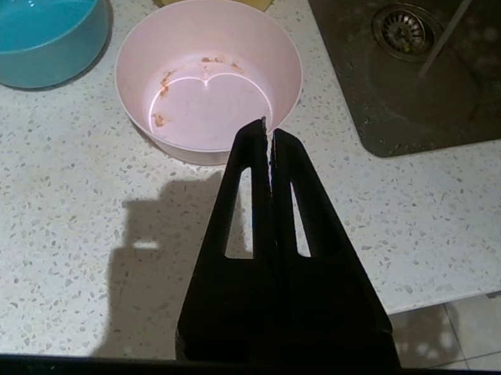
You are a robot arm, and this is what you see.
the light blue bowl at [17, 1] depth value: 33.2 centimeters
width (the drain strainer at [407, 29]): 10.3 centimeters
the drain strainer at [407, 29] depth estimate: 65.7 centimeters
